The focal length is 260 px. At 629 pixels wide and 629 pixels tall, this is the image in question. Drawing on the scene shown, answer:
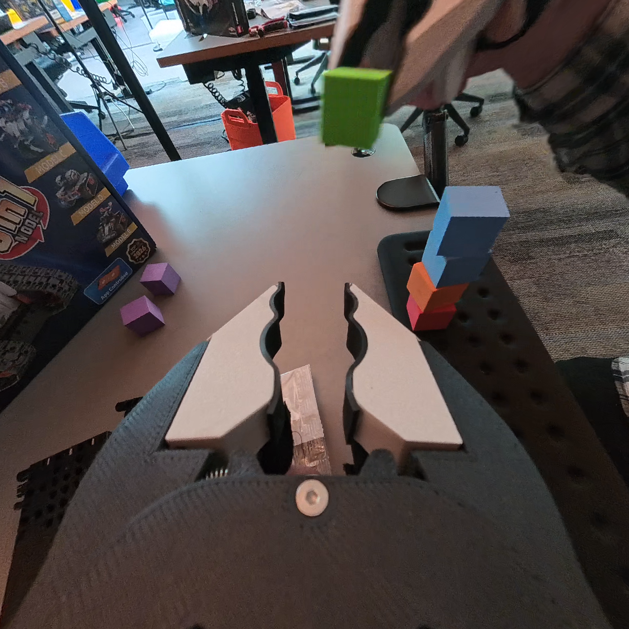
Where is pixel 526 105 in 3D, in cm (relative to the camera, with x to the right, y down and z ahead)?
(19.6, -19.4, 24.4)

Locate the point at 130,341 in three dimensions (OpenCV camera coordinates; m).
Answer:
(-0.185, 0.028, 0.266)

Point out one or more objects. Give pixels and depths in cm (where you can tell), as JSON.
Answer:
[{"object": "grey table", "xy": [255, 204], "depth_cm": 36.4}, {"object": "clear packet", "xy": [303, 408]}, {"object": "large dark toy box", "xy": [51, 221], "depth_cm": 22.9}, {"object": "black perforated mat", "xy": [504, 357], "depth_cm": 18.8}]

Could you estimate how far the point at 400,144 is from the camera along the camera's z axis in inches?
15.54

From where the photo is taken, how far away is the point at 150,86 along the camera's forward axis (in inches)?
117.69

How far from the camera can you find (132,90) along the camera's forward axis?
1.06 metres

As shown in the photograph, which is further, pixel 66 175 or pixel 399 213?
pixel 399 213

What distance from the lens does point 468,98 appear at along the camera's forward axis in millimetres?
1649

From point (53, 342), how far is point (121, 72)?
1.30 metres

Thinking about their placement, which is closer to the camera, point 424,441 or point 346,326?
point 424,441

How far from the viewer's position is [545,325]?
947 millimetres

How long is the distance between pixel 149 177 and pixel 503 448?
0.57 meters

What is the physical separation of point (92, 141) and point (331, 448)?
0.52 m

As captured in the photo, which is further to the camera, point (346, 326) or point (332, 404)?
point (346, 326)

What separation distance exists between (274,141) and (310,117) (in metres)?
0.96

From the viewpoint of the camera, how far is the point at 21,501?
0.18m

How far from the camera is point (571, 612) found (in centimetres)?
4.0

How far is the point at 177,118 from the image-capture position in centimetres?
247.0
